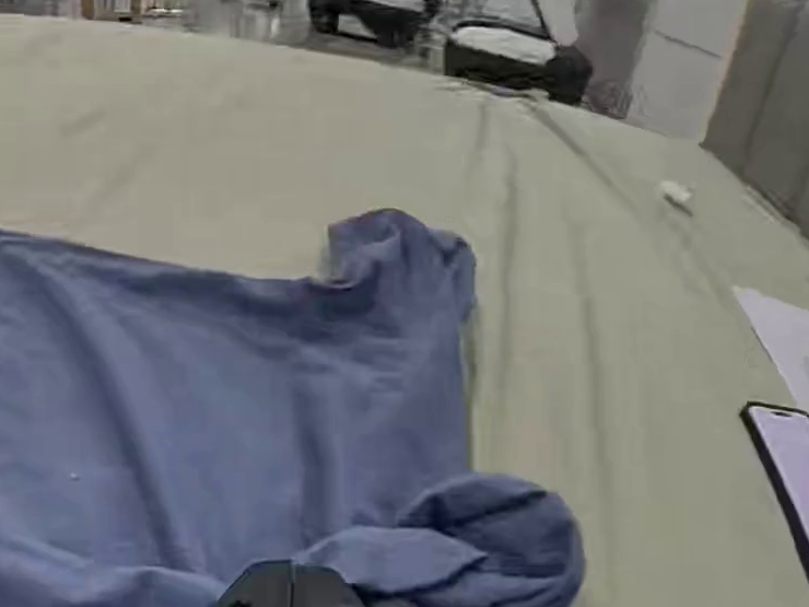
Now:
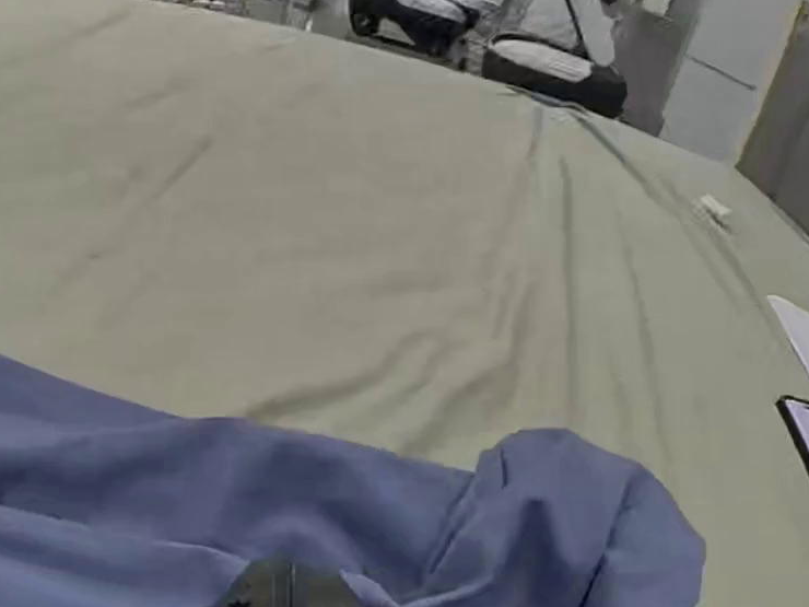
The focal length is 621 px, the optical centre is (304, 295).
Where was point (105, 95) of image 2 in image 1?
[23, 133]
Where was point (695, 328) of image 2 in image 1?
[649, 335]
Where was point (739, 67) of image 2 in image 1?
[704, 37]
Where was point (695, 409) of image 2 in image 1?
[644, 431]
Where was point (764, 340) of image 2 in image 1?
[728, 338]
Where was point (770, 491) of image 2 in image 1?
[727, 518]
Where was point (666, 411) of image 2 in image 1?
[609, 438]
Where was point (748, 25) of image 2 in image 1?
out of view
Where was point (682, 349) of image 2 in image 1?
[632, 361]
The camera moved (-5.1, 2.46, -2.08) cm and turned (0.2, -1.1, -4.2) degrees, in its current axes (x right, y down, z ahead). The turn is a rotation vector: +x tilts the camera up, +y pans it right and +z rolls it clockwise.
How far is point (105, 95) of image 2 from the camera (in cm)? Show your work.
In image 1: (23, 133)
Lens distortion: too large to triangulate
Estimated depth ≈ 57.8 cm
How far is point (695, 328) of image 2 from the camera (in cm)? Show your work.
In image 1: (649, 335)
Lens distortion: too large to triangulate
Estimated depth ≈ 44.6 cm
